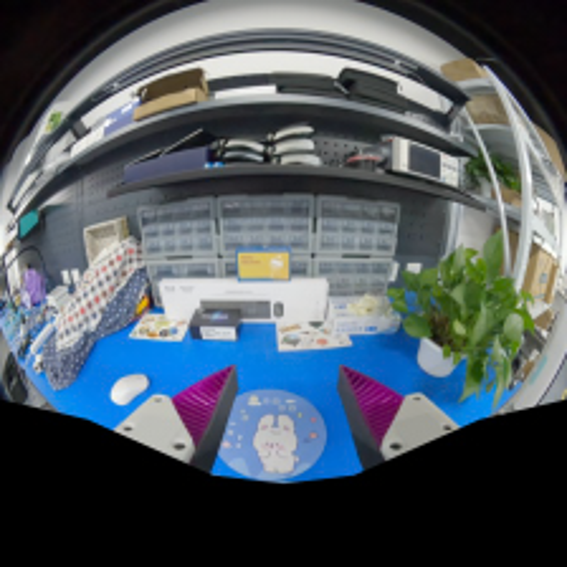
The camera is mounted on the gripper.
The blue table at column 279, row 363 lies at roughly 530 mm from the camera.
The z-distance from the camera to the white mouse at column 130, row 388 is 370 mm.
Of the potted green plant at column 467, row 302 and the white box at column 231, row 292, the one sitting further away is the white box.
Between the round light-blue mouse mat at column 272, row 434 and pixel column 299, row 403, the more distant from the lens is pixel column 299, row 403.
Compared with pixel column 365, row 383, pixel column 148, row 180 is farther from the lens by 305 mm.
The depth at pixel column 251, row 310 is 670 mm.
The distance between the lens and pixel column 294, row 302 is 664 mm.
